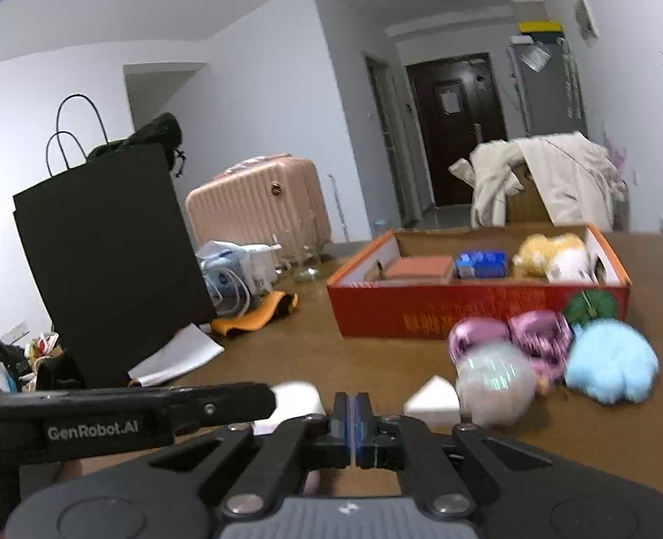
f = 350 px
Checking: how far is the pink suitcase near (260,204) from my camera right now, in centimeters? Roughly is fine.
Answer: 72 centimeters
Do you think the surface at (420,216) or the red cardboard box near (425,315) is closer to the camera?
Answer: the red cardboard box near (425,315)
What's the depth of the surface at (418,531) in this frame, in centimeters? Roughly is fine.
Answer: 4 centimeters
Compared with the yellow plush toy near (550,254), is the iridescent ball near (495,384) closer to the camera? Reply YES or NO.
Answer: YES
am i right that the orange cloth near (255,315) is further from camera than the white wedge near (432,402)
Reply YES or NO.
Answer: YES
